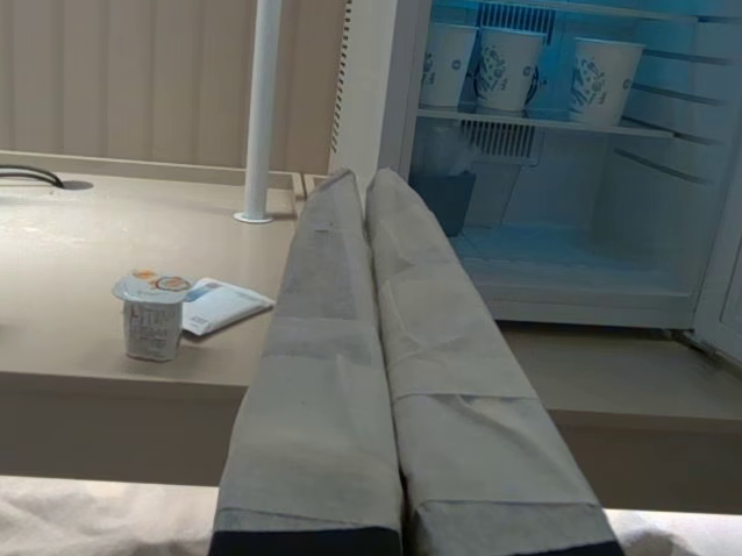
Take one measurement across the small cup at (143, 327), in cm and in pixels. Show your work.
True size ~ 7.4 cm
Edges: (137, 357), (155, 272)
Apparent size = sqrt((155 - 137)**2 + (357 - 272)**2) = 87 px
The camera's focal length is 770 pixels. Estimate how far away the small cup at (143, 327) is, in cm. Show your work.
Distance from the camera = focal length * true size / apparent size = 770 * 7.4 / 87 = 65.5 cm
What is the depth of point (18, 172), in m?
1.171
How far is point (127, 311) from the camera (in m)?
0.642
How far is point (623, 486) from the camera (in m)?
0.672
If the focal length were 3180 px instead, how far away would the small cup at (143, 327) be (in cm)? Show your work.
Distance from the camera = focal length * true size / apparent size = 3180 * 7.4 / 87 = 270.5 cm
